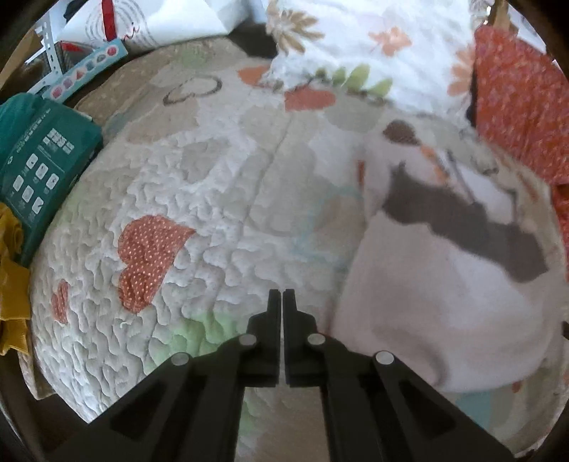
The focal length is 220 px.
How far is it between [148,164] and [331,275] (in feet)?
0.766

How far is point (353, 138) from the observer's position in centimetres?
25.4

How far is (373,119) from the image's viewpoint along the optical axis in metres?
0.276

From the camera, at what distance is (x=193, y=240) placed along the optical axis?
6.80 inches

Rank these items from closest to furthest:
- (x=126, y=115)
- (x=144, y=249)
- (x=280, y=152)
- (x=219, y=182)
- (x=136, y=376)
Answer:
(x=136, y=376), (x=144, y=249), (x=219, y=182), (x=280, y=152), (x=126, y=115)

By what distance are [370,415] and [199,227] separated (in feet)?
0.584

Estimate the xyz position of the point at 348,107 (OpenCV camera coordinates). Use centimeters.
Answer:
(10.3, -20.2, 28.3)

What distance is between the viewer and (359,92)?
0.979 feet

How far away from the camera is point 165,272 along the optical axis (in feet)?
0.519

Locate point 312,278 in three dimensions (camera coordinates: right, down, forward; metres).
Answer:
(0.024, 0.032, 0.170)

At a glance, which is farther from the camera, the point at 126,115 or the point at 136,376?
the point at 126,115

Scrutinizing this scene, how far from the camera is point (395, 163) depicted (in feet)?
0.733

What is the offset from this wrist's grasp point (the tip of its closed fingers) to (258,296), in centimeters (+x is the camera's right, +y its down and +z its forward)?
(-1.8, 0.9, 2.8)

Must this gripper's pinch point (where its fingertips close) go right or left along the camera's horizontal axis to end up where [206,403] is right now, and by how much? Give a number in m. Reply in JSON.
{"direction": "left", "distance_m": 0.021}

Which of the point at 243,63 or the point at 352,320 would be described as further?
the point at 243,63

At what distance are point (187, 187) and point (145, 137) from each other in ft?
0.435

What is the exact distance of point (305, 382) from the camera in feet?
0.210

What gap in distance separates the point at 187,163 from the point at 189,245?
0.342 feet

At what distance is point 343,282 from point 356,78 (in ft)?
1.092

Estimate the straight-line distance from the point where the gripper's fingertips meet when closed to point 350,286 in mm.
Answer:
54

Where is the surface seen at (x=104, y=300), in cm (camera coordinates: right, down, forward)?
(-15.8, 5.6, 14.1)

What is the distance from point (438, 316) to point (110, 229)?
30.1cm

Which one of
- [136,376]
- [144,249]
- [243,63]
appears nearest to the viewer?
[136,376]

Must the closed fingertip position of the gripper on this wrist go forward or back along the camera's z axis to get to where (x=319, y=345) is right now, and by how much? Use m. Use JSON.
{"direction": "back", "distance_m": 0.058}

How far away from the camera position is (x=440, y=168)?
0.765ft

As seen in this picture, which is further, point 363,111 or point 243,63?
point 243,63

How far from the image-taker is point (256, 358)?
0.071 metres
